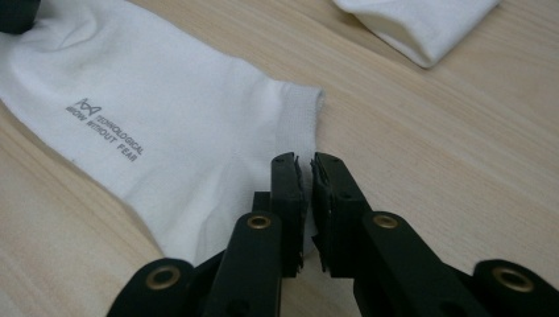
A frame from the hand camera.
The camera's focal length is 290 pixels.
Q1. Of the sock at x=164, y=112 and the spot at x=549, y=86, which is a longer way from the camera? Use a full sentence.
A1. Of the sock at x=164, y=112 and the spot at x=549, y=86, the one farther from the camera is the spot at x=549, y=86.

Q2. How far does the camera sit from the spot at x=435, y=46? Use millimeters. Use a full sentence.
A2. The camera is separated from the spot at x=435, y=46 by 140 mm.

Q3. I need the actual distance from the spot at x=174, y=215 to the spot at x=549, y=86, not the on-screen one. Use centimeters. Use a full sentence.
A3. The segment joining the spot at x=174, y=215 and the spot at x=549, y=86 has a length of 18.8 cm.

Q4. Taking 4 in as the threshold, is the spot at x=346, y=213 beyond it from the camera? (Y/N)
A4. N.

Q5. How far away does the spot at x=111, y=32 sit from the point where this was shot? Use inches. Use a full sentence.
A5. Looking through the camera, the spot at x=111, y=32 is about 5.7 in away.

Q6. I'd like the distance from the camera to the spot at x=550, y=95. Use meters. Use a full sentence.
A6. The spot at x=550, y=95 lies at roughly 0.143 m from the camera.

